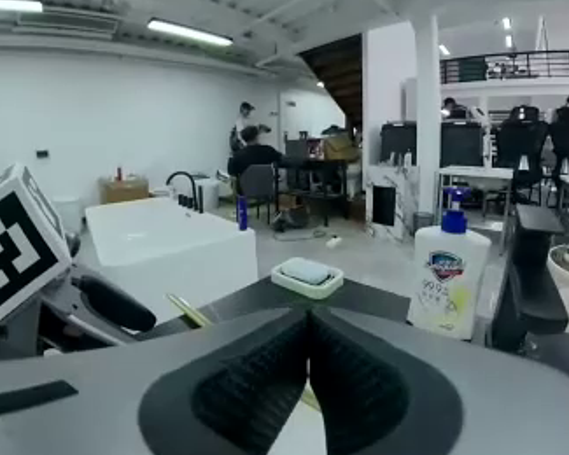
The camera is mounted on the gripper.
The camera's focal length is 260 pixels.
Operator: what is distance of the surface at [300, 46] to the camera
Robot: 372.6 centimeters
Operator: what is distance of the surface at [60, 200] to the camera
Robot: 319.3 centimeters
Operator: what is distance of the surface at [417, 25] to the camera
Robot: 244.7 centimeters
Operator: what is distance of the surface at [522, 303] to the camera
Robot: 19.3 centimeters
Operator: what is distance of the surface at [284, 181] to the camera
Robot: 493.6 centimeters
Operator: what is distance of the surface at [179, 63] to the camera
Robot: 415.9 centimeters
